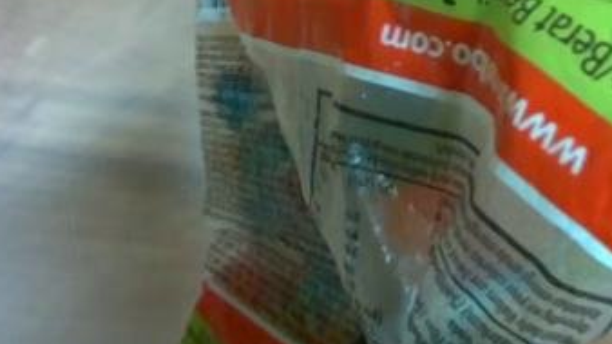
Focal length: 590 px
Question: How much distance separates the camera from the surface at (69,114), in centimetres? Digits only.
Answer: 25.8

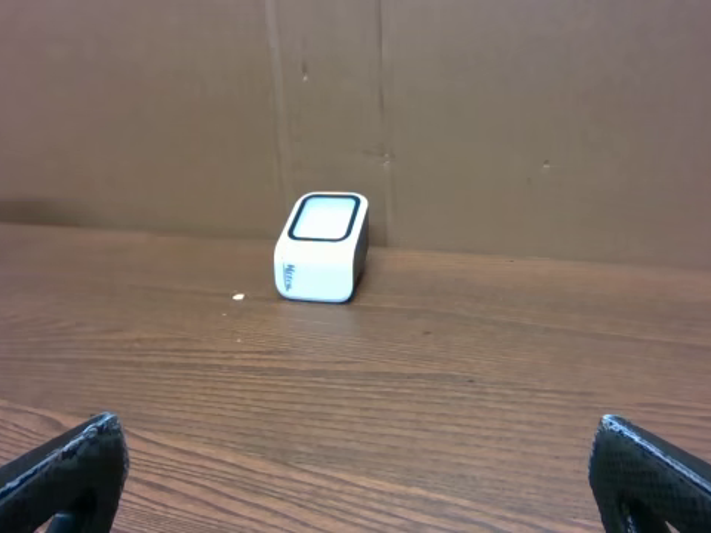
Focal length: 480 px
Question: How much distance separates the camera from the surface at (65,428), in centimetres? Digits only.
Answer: 37.2

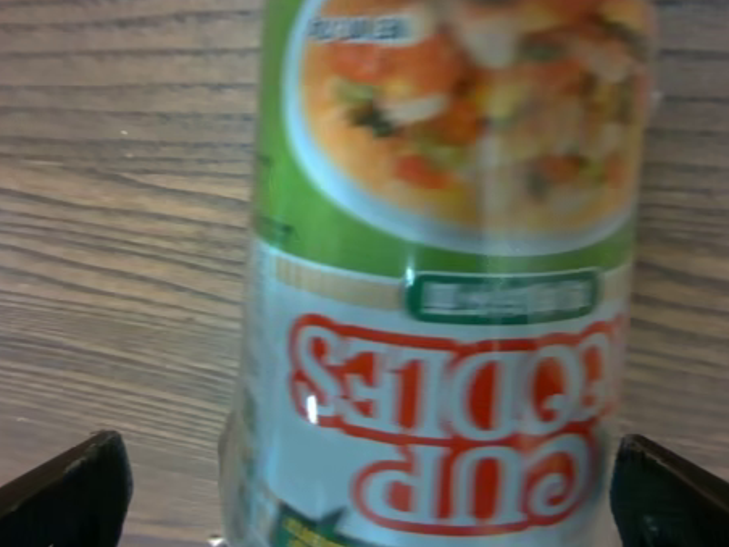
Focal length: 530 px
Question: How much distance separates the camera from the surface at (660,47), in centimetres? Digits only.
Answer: 12.2

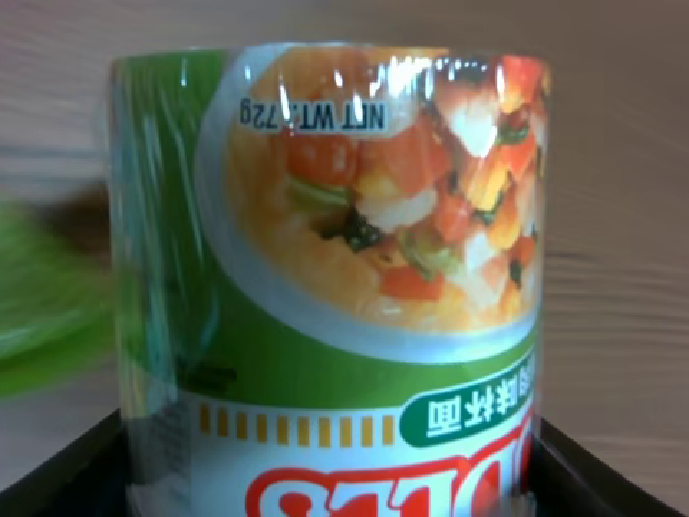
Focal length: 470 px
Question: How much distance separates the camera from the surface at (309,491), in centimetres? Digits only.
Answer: 5.9

